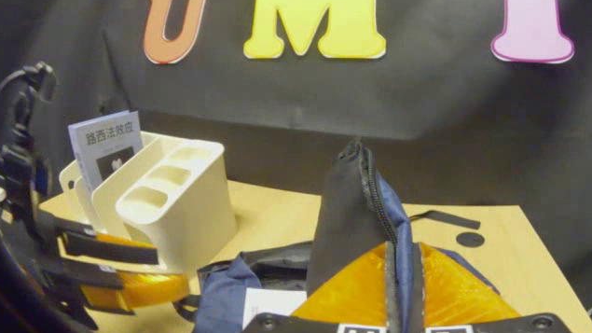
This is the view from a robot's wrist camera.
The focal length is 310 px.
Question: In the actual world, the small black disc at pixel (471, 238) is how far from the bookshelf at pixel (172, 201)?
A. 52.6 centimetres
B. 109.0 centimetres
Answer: A.

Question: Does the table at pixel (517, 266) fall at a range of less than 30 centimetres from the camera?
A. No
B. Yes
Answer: A.

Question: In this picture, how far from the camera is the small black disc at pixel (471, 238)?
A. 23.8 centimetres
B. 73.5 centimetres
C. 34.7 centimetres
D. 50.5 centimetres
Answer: D.

